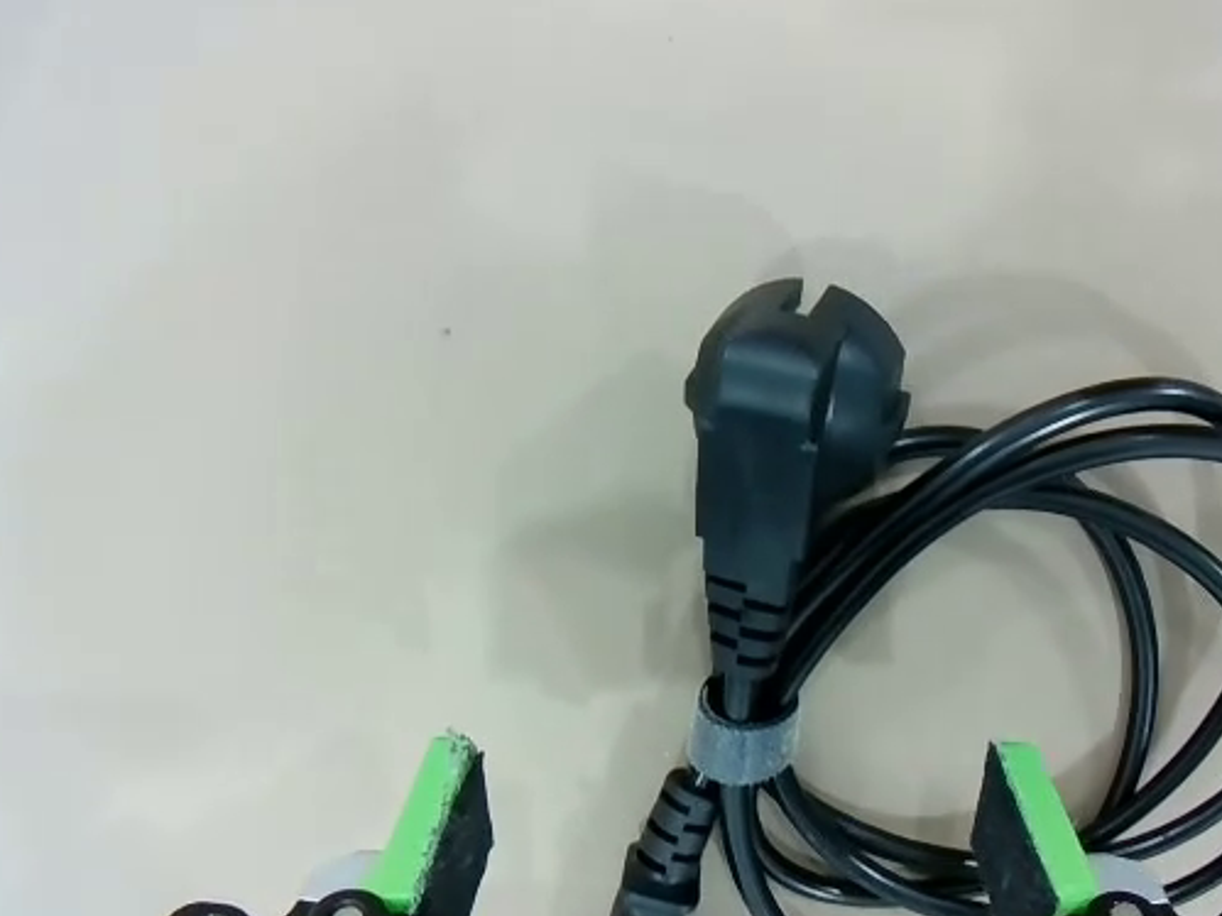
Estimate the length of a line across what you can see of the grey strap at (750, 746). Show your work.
Physical size ~ 1.9 cm
Edges: (692, 732), (792, 756)
Size in pixels = sqrt((792 - 692)**2 + (756 - 732)**2) = 103 px
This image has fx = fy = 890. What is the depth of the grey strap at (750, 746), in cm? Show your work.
Distance from the camera = focal length * physical size / size in pixels = 890 * 1.9 / 103 = 16.4 cm
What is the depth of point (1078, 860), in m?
0.10
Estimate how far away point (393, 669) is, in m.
0.18
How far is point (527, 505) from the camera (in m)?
0.17
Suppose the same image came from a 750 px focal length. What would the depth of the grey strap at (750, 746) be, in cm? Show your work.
Distance from the camera = focal length * physical size / size in pixels = 750 * 1.9 / 103 = 13.8 cm
